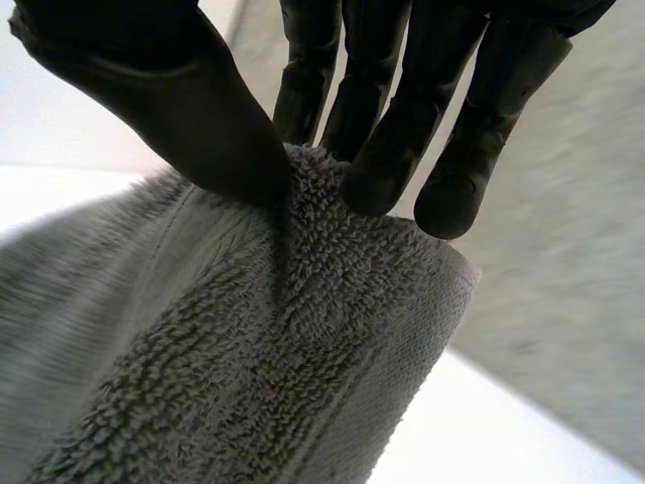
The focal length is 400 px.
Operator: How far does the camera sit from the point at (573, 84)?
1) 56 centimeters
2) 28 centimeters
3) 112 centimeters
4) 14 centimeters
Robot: 1
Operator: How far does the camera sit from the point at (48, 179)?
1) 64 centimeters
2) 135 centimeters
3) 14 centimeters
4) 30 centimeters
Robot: 1
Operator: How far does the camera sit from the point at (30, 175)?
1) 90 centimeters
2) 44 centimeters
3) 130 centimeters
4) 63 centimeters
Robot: 4
